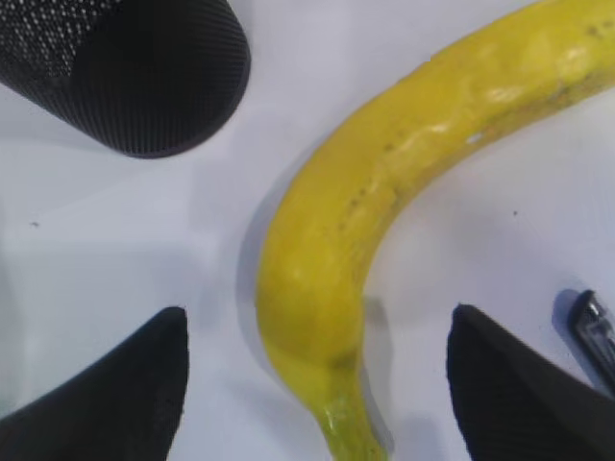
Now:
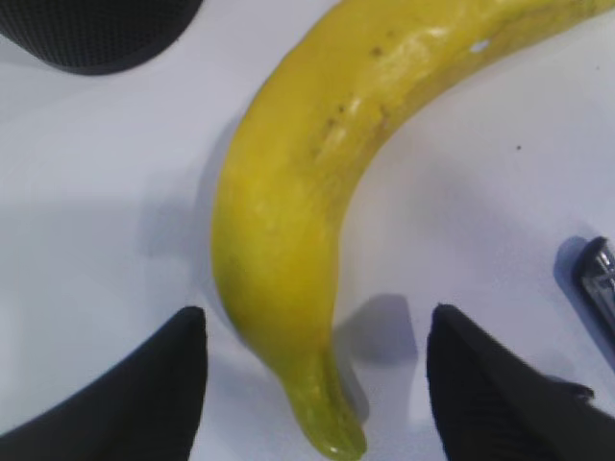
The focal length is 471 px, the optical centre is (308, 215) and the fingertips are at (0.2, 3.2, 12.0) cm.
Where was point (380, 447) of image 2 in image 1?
out of view
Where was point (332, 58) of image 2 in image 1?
[353, 152]
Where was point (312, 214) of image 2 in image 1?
[340, 277]
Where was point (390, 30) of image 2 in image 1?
[399, 130]
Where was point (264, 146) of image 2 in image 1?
[300, 223]
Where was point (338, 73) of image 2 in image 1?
[359, 164]
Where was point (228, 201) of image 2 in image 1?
[270, 268]
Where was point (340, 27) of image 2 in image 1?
[359, 128]
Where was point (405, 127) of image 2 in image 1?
[416, 198]
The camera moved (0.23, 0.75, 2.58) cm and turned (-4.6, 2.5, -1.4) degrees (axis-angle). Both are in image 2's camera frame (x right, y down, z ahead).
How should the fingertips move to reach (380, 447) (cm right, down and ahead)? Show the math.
In image 1: out of view, so can't triangulate
Estimated depth ≈ 13.3 cm
Right of the camera = (x - centre x) * depth / focal length = (380 - 308) * 13.3 / 471 = 2.0 cm
Down from the camera = (y - centre y) * depth / focal length = (447 - 215) * 13.3 / 471 = 6.6 cm
Offset = (right, down, depth) - fingertips = (2.0, 6.6, 13.3) - (0.2, 3.2, 12.0) = (1.8, 3.4, 1.3) cm
If I closed now, would that point be between the fingertips? no
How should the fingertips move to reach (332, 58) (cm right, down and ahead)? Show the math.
In image 1: (353, 152)
Lens distortion: small
With the camera's turn undone = (353, 152) rotated by (4.6, -2.5, 1.4) degrees = (335, 114)
Parallax in y = 114 - 58 = 56 px
Pixels from centre = 114 - 215 = -101 px
Depth = (focal length * move down - pixels from centre * move ahead) / parallax = (471 * 0.75 - (-101) * 2.58) / 56 = (353.25 - (-260.58)) / 56 = 613.83 / 56 = 11.0 cm
Right of the camera = (x - centre x) * depth / focal length = (332 - 308) * 11.0 / 471 = 0.6 cm
Down from the camera = (y - centre y) * depth / focal length = (58 - 215) * 11.0 / 471 = -3.7 cm
Offset = (right, down, depth) - fingertips = (0.6, -3.7, 11.0) - (0.2, 3.2, 12.0) = (0.4, -6.9, -1.0) cm
If I closed now, would that point be between the fingertips? no
